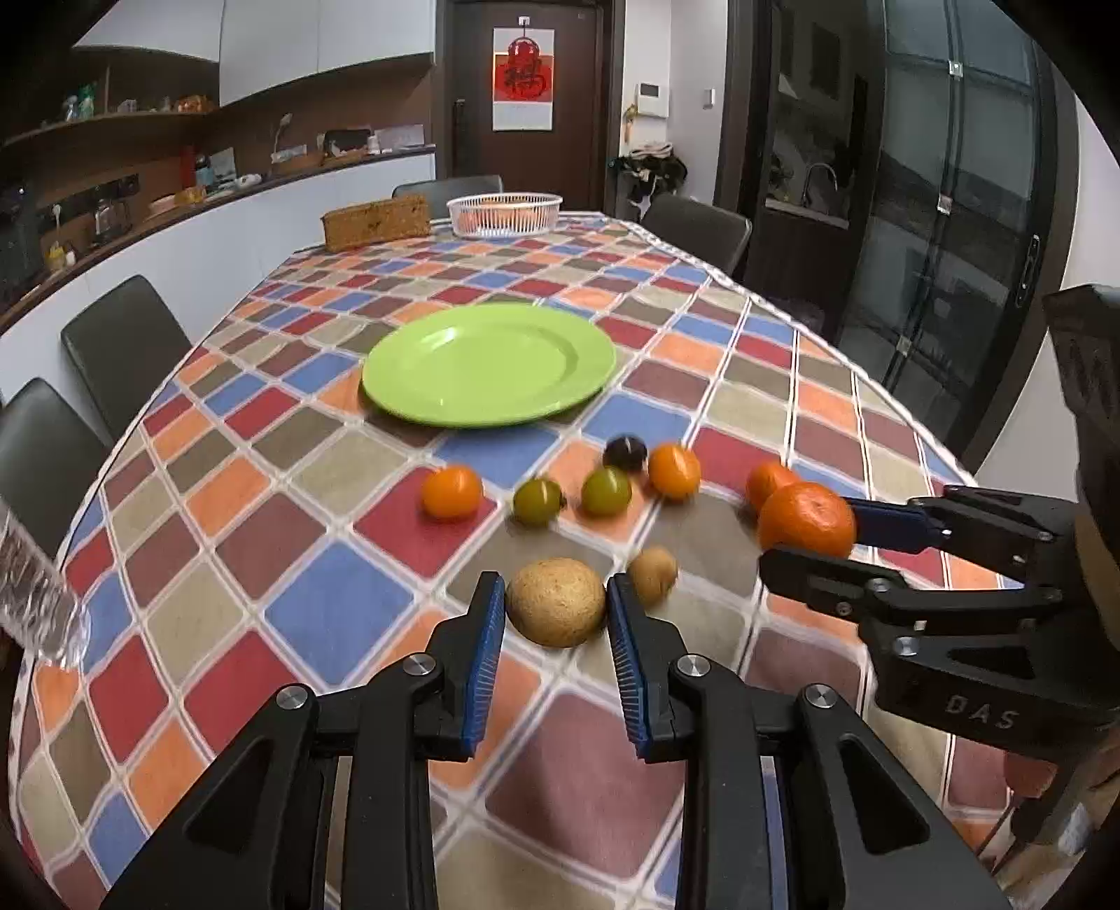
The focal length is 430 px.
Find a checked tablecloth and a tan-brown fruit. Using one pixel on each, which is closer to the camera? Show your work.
Checked tablecloth: pixel (337, 617), depth ≈ 19.2 cm
Tan-brown fruit: pixel (555, 603), depth ≈ 10.4 cm
Comparison: 10.4 < 19.2
Answer: tan-brown fruit
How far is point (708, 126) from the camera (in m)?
1.440
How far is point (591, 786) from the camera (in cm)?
14.0
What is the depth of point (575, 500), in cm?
25.7
